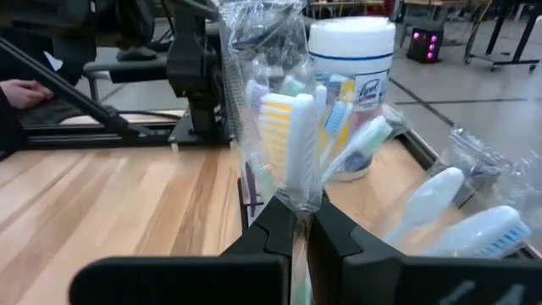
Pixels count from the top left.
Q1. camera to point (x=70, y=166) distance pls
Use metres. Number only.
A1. 0.47

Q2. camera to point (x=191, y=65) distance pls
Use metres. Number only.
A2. 0.43

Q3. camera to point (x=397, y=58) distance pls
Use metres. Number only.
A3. 4.76

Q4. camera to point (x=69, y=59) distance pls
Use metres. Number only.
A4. 0.26

